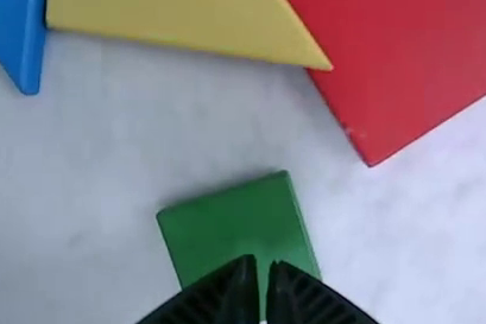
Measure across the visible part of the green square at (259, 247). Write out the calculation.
True size ≈ 3.5 cm
Edge pixels: (176, 274), (306, 233)
Apparent size = √((306 − 176)² + (274 − 233)²) = 136 px
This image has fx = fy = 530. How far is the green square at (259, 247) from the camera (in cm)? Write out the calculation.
Distance from the camera = focal length × true size ÷ apparent size = 530 × 3.5 ÷ 136 = 13.6 cm
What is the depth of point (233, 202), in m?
0.135
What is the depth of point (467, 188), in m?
0.140
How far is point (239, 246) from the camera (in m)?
0.137
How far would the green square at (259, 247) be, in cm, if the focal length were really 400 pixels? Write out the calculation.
Distance from the camera = focal length × true size ÷ apparent size = 400 × 3.5 ÷ 136 = 10.3 cm
